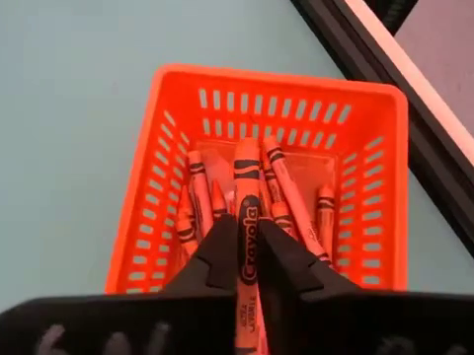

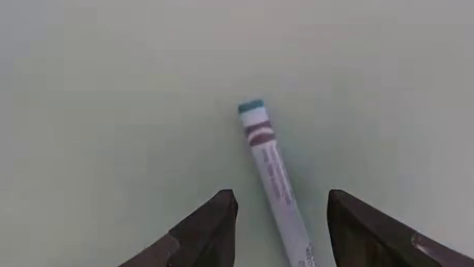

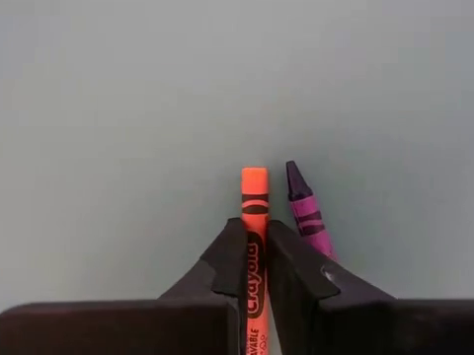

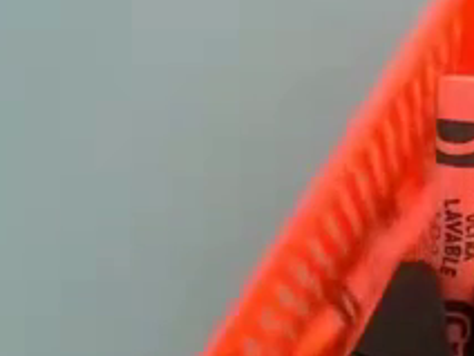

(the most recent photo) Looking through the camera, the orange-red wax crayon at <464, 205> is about 4 inches away.
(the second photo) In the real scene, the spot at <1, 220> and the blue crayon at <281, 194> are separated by 3 inches, point to point.
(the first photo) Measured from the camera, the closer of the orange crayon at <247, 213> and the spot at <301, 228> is the orange crayon at <247, 213>.
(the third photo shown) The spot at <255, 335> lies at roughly 4 inches from the camera.
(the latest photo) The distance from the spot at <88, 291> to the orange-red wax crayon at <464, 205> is 6 inches.
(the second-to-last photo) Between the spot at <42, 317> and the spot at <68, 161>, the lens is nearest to the spot at <42, 317>.
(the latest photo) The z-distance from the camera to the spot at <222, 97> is 9 inches.
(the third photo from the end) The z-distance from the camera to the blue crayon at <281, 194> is 4 inches.
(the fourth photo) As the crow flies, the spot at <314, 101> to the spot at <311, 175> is 1 inch.
